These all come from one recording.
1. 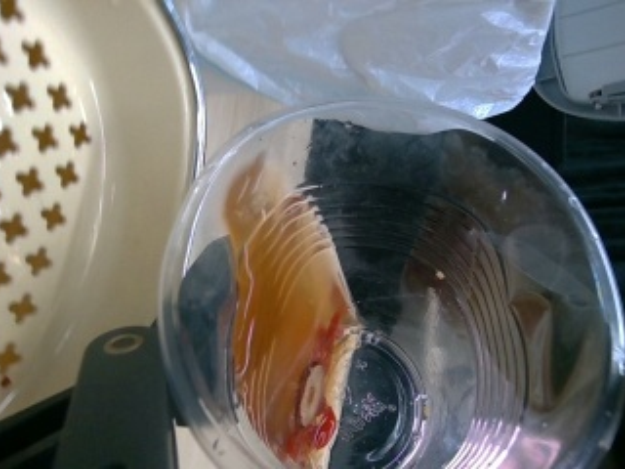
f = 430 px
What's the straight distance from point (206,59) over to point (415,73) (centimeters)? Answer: Estimated: 11.7 centimeters.
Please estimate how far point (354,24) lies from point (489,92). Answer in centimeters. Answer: It's about 8.8 centimeters.
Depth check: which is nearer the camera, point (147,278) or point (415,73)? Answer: point (147,278)
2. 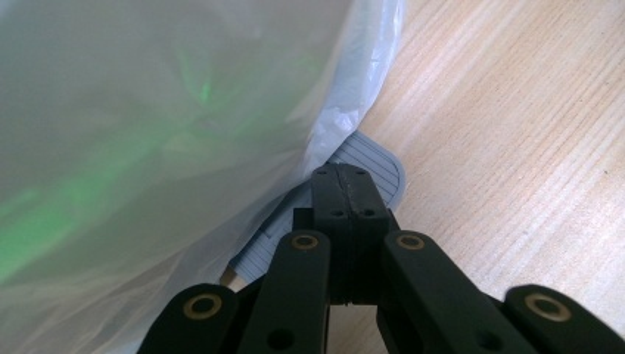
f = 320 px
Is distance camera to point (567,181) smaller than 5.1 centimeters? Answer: Nope.
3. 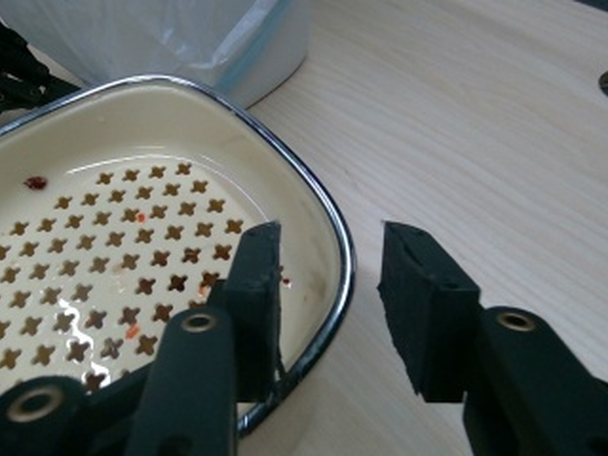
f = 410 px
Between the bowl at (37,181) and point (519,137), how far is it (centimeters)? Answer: It's about 30.4 centimeters.
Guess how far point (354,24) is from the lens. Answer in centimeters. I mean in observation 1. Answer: The camera is 20.0 centimeters from point (354,24).
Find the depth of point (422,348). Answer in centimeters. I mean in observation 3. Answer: Looks like 7.7 centimeters.
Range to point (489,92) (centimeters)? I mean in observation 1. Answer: Close to 23.3 centimeters.
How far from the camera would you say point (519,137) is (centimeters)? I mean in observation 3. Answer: 30.4 centimeters or so.
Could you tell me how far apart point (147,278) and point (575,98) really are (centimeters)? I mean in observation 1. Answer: Approximately 30.0 centimeters.
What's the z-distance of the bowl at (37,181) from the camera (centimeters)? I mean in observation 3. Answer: Estimated at 16.4 centimeters.
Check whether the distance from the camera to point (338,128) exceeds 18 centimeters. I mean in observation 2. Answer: Nope.
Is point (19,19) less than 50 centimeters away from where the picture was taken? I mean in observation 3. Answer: Yep.
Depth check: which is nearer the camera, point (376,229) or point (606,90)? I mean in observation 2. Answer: Going with point (376,229).
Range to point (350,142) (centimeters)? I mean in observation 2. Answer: Point (350,142) sits about 12.0 centimeters away.
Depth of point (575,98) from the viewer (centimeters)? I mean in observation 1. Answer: Around 28.9 centimeters.
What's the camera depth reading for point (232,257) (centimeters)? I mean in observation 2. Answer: I'd estimate 10.7 centimeters.
